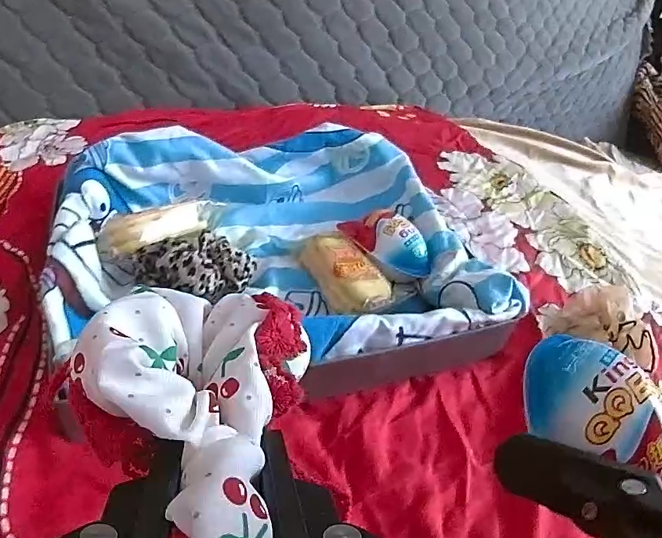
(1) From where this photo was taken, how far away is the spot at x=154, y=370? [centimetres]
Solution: approx. 10.2 cm
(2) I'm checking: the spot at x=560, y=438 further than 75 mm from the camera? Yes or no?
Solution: yes
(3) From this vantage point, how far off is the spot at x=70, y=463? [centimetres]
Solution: approx. 20.7 cm
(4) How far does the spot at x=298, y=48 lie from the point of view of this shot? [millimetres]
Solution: approx. 673 mm
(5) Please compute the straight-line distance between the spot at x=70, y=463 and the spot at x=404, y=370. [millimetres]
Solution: approx. 201 mm
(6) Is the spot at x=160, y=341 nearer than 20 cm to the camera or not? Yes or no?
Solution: yes
